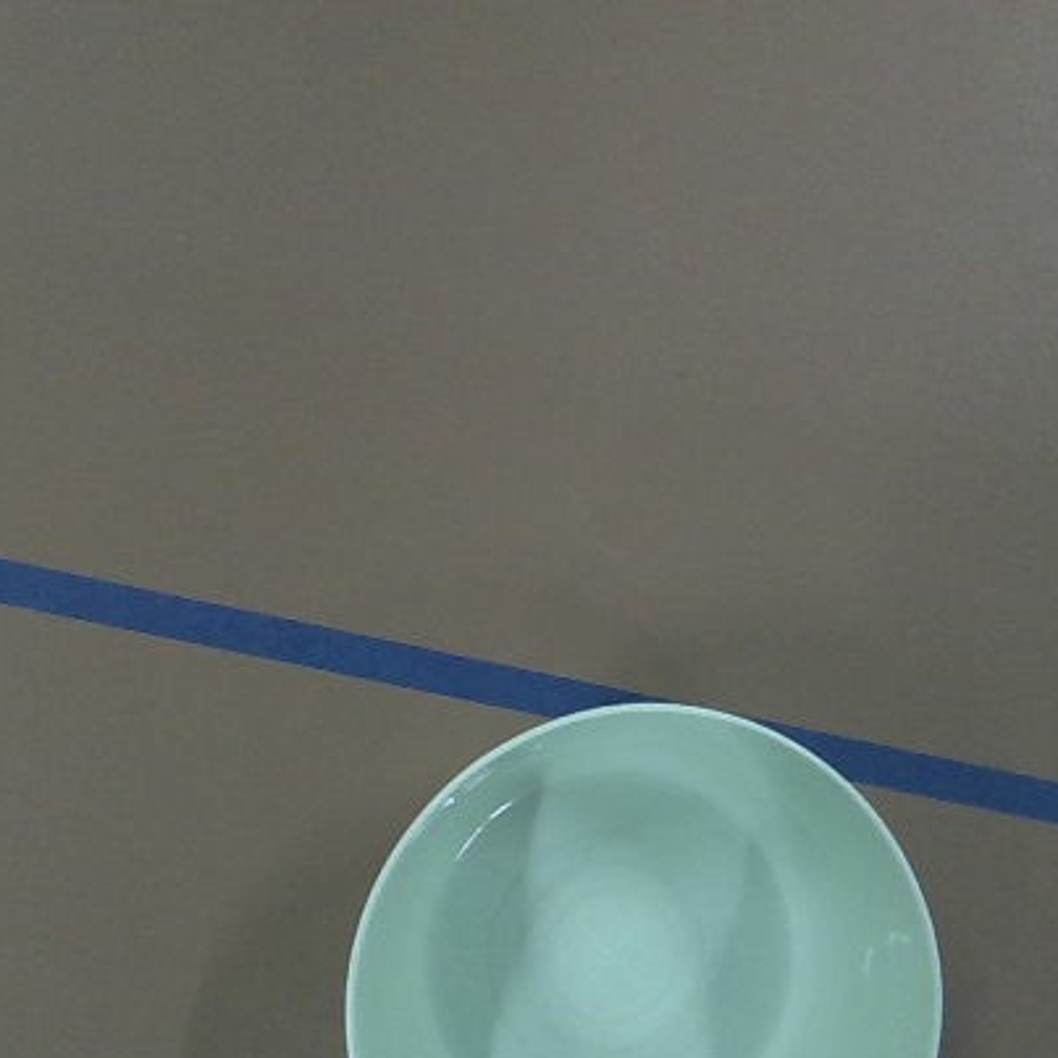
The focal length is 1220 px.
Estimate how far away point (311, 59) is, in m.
0.282
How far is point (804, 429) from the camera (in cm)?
28.9
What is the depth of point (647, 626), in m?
0.285
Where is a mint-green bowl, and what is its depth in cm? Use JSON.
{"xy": [644, 985], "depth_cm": 28.1}
